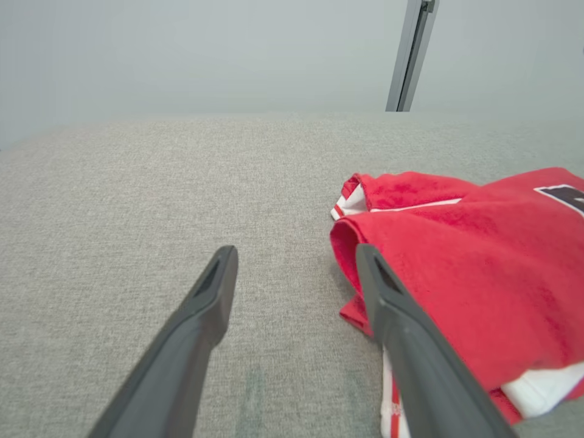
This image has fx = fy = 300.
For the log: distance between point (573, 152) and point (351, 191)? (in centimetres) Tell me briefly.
About 30.4 cm, straight-line.

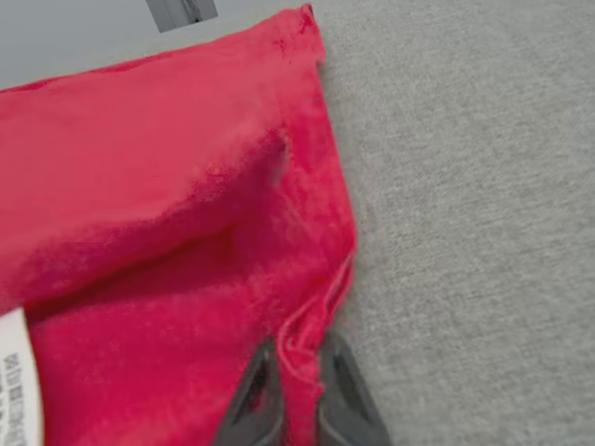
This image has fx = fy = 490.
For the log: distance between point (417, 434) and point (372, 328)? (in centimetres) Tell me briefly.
About 2.4 cm, straight-line.

